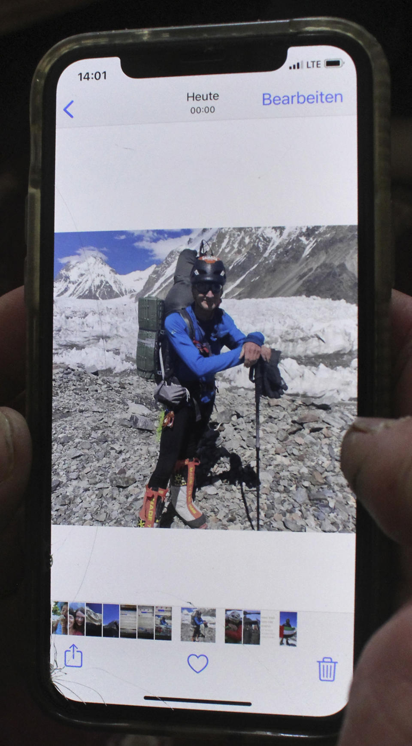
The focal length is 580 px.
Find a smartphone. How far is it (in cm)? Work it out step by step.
Location: (99, 426)
Endpoints: (193, 734), (219, 29)
Apparent size = √((219 - 193)² + (734 - 29)²) = 705 px
Physical size ≈ 14.8 cm
Distance from the camera = focal length × physical size / apparent size = 580 × 14.8 / 705 = 12.2 cm
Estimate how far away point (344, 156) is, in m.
0.118
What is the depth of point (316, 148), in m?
0.119
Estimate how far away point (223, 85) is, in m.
0.121
